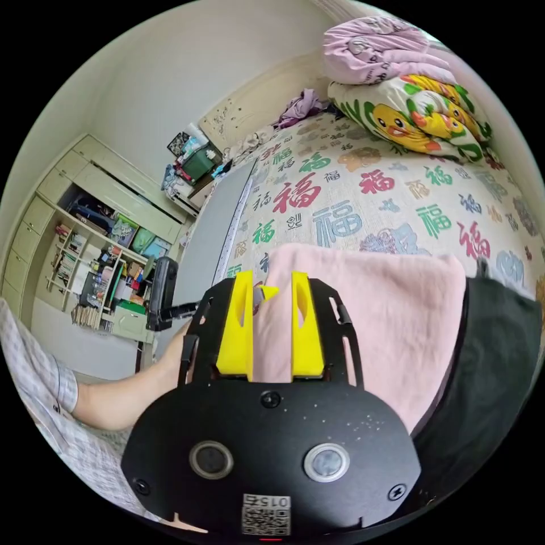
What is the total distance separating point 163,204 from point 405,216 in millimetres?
3149

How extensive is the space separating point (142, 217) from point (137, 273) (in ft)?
2.961

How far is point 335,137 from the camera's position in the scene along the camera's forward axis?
55.1 cm

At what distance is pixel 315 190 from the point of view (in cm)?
44.2

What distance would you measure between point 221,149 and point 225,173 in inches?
24.77

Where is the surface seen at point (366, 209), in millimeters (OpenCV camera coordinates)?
(212, -155, 315)

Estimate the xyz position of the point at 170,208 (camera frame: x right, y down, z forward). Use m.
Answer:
(-1.851, -1.203, 2.304)

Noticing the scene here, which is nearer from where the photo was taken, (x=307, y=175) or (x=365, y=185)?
(x=365, y=185)

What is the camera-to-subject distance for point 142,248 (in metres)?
2.035

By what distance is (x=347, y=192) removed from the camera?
36.8 centimetres

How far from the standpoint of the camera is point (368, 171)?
36.3 centimetres

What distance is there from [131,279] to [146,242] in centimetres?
67.1

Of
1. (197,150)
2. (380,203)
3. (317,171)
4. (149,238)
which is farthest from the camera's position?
(149,238)

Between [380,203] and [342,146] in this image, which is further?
[342,146]

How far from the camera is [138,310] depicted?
201.6cm

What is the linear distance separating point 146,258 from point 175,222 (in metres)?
0.800

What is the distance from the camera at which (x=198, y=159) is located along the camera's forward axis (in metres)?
1.492

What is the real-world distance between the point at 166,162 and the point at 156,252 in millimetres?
1484

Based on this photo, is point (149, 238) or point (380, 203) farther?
point (149, 238)

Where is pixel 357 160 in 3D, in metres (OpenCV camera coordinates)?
(0.275, -0.386, 0.408)

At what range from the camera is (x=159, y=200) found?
2121 mm

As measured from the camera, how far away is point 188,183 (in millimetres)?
1805

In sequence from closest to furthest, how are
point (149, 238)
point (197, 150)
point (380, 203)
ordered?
point (380, 203)
point (197, 150)
point (149, 238)
